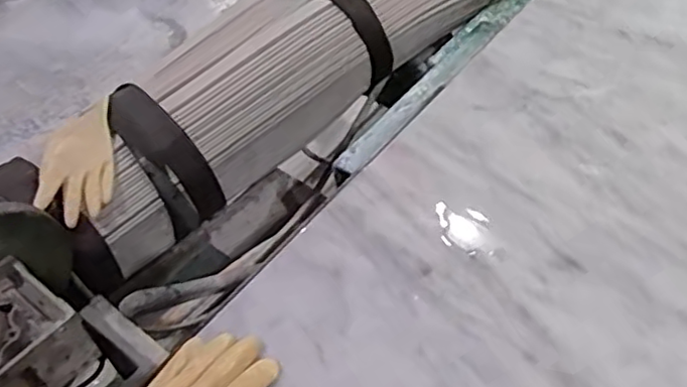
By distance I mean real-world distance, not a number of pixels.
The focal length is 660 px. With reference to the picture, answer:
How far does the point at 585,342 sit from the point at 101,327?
0.513 meters

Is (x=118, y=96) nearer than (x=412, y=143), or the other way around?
(x=412, y=143)

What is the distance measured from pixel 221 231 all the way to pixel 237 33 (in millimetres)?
363

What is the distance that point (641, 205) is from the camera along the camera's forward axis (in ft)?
2.502

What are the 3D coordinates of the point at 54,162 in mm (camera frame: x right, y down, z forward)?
(-390, -41, 890)

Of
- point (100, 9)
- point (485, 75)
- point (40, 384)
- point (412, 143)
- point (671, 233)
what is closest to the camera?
point (40, 384)

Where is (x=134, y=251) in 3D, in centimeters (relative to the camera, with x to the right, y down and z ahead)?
(-29.4, 8.2, 92.9)

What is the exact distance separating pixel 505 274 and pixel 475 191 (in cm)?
11.7

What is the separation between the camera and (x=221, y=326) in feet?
2.232

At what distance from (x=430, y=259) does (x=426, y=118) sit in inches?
8.88

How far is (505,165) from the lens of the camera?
0.812 m

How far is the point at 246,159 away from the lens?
1.001m

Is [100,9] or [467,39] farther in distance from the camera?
[100,9]

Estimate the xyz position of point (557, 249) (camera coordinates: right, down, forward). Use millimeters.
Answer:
(237, 62, 730)

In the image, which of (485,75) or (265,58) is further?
(265,58)

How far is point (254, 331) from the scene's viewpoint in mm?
678

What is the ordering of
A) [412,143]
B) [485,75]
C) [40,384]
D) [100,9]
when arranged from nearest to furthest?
[40,384] → [412,143] → [485,75] → [100,9]

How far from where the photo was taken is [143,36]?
194.2 cm

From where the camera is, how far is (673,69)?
0.915 metres

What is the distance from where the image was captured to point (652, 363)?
640 millimetres

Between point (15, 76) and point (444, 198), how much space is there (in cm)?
149.8

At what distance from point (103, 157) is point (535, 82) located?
0.606 meters

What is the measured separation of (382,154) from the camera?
0.832 metres
